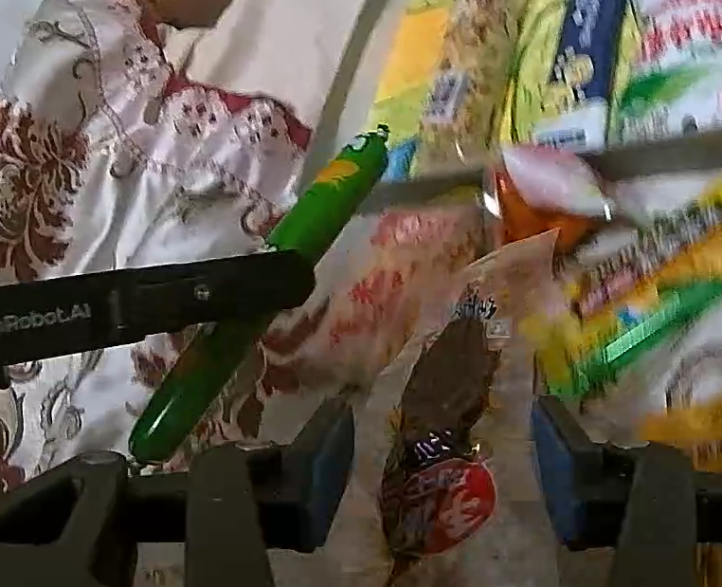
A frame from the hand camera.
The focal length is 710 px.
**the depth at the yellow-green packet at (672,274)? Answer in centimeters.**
Approx. 23.2 cm.

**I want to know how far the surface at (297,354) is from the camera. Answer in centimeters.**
Approx. 39.1 cm.

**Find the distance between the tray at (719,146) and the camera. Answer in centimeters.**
Approx. 25.1 cm.

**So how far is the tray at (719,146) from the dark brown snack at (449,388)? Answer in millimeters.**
Approx. 178 mm.

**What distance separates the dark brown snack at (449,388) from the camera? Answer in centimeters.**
Approx. 14.8 cm.

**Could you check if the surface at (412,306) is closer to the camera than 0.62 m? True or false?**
True.

